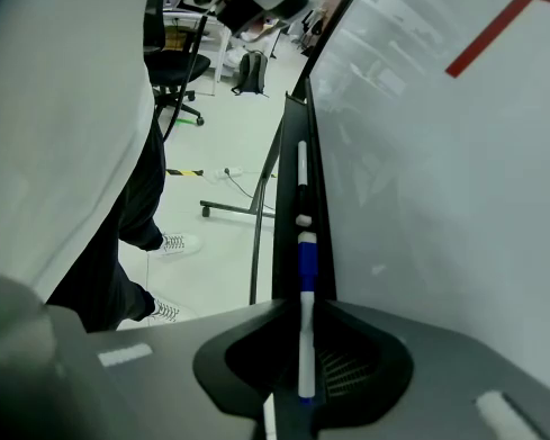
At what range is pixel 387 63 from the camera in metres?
0.085

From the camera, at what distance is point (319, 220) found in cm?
14.5

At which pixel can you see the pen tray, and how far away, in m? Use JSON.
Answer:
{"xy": [287, 206], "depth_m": 0.151}

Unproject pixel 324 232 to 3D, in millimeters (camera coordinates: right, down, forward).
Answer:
(42, 11, 140)

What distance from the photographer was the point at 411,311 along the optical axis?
5.7 centimetres

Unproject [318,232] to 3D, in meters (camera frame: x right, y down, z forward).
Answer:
(0.037, 0.011, 0.141)

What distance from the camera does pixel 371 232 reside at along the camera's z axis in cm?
9.2

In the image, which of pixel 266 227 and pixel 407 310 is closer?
pixel 407 310

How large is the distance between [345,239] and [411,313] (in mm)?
67

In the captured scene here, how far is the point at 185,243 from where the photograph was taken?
82.0cm

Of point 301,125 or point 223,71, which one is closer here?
point 301,125

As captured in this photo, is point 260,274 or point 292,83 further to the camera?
point 292,83

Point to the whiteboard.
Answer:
(487, 206)

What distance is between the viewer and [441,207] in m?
0.051

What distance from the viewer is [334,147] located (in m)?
0.154

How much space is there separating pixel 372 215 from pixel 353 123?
0.299ft

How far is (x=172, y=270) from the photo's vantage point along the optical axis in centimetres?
85.1

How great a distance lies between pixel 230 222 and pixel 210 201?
0.554 ft

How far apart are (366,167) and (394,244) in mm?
60
